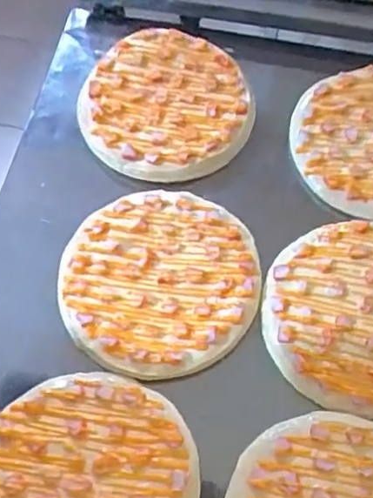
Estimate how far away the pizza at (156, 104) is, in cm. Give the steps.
Edge pixels: (76, 104), (255, 104)
Actual span ≈ 20.6 cm
Span in pixels = 255 - 76 = 179 px
Focal length ≈ 550 px
Depth = focal length × actual span / span in pixels = 550 × 20.6 / 179 = 63.3 cm
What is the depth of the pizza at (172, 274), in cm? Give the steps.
Edge pixels: (57, 285), (261, 285)
Actual span ≈ 20.9 cm
Span in pixels = 261 - 57 = 204 px
Depth = focal length × actual span / span in pixels = 550 × 20.9 / 204 = 56.3 cm
